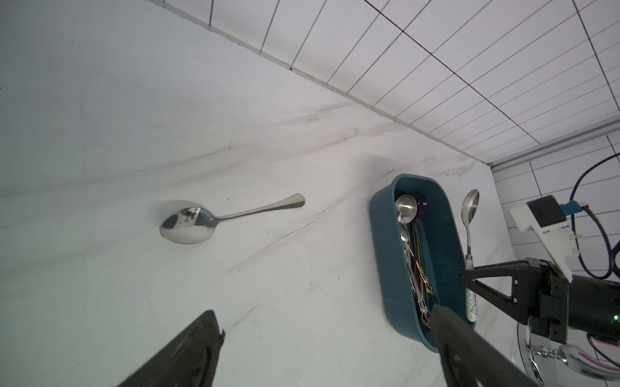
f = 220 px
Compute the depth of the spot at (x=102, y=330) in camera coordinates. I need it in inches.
7.0 inches or so.

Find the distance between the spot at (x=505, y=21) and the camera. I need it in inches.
13.3 inches, roughly.

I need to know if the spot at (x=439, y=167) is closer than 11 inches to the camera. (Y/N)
N.

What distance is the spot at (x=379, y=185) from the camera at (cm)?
41.9 centimetres, roughly.

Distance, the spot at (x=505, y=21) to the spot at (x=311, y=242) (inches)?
Roughly 17.2 inches in a straight line.

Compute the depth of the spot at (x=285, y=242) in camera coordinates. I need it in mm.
The depth is 284 millimetres.

